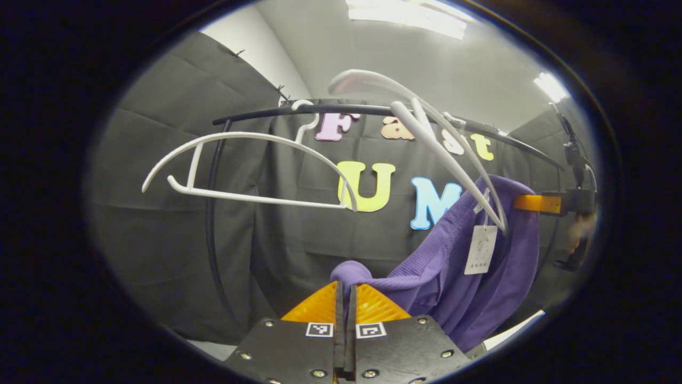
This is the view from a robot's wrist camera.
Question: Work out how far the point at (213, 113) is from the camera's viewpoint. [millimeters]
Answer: 590

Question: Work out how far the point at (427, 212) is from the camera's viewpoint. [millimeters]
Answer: 815

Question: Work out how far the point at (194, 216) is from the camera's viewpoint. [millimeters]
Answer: 562

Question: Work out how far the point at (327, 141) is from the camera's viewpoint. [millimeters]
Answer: 1044

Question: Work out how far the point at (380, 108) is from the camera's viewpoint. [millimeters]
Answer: 233

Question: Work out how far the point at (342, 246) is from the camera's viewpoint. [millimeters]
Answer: 817

